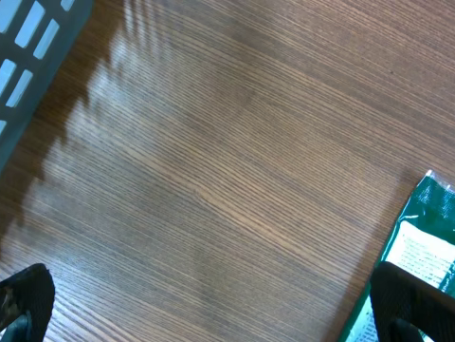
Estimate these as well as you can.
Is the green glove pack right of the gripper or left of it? right
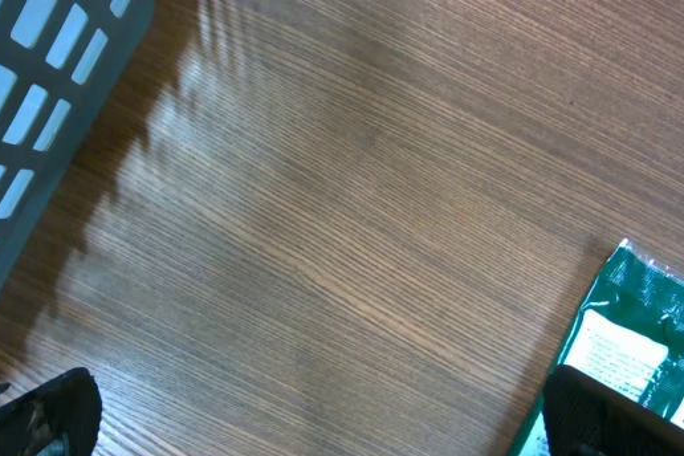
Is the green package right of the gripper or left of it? right
